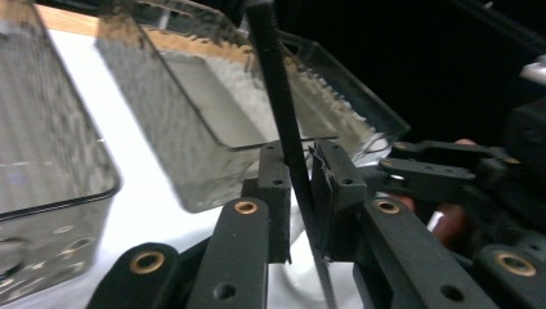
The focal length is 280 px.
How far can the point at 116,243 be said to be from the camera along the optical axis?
181mm

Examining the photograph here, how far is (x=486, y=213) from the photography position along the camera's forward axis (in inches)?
5.77

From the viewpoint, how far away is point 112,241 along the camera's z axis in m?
0.181

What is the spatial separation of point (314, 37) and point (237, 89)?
45.43 inches

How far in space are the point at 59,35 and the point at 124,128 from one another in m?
0.152

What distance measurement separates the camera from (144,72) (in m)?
0.245

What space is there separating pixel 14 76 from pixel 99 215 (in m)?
0.194

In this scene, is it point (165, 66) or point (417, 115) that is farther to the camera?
point (417, 115)

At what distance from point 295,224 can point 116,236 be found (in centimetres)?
15.9

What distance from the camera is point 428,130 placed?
108.1 cm

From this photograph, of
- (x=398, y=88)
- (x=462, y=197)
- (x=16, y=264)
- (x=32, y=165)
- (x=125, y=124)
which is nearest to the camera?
(x=16, y=264)

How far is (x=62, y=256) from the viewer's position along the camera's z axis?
13.2cm

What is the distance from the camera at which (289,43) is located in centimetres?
52.1

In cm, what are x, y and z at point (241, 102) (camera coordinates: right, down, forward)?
(-4.2, -7.2, 38.6)

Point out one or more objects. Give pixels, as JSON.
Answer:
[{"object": "black chopstick", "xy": [282, 108]}]

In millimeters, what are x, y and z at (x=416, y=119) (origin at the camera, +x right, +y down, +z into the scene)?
(575, -141, 1105)

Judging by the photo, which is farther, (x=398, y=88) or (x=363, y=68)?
(x=363, y=68)

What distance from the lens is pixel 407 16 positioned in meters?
1.108
